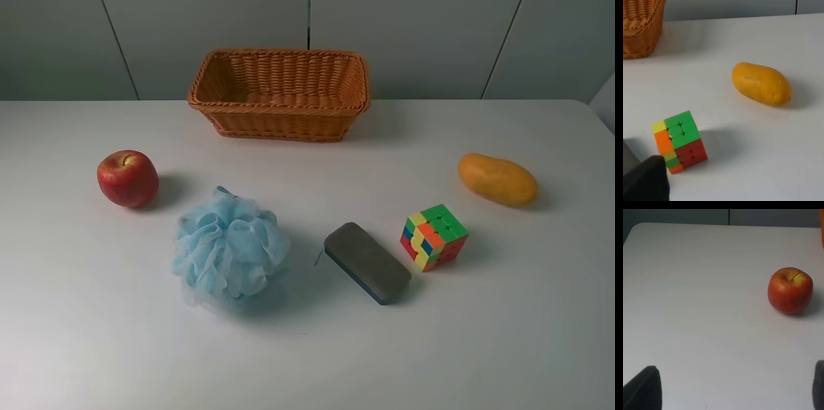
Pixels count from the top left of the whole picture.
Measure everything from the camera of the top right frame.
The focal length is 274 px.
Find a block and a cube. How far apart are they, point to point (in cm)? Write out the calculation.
Block: pixel (626, 152), depth ≈ 38.3 cm
Cube: pixel (682, 140), depth ≈ 35.4 cm
Difference in the image plane ≈ 8.9 cm
Depth difference = 38.3 - 35.4 = 2.9 cm
Total distance = sqrt(difference in the image plane^2 + depth difference^2) = sqrt(8.9^2 + 2.9^2) = 9.4 cm
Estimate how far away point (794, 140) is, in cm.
42.5
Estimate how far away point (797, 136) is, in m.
0.429
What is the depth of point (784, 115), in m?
0.456
